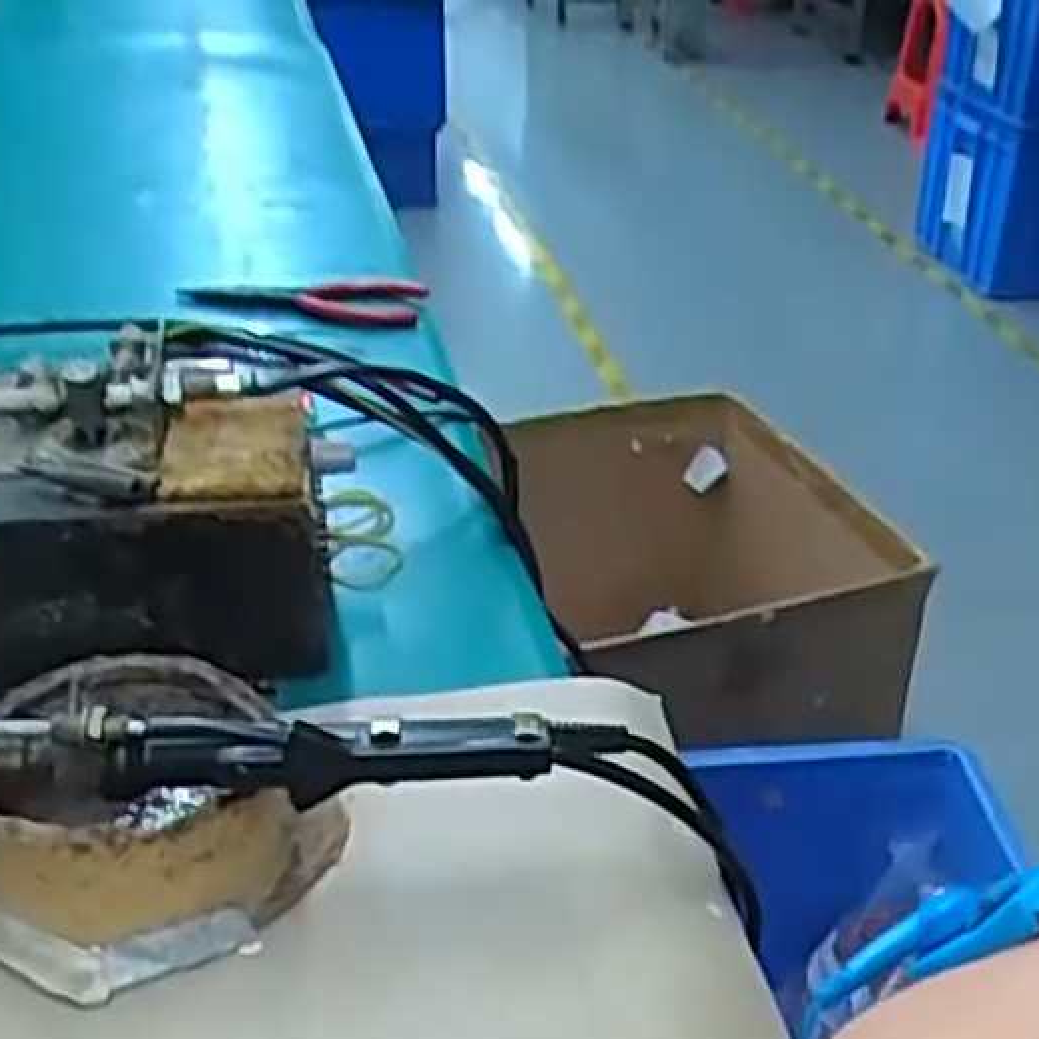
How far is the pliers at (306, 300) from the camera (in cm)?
73.5
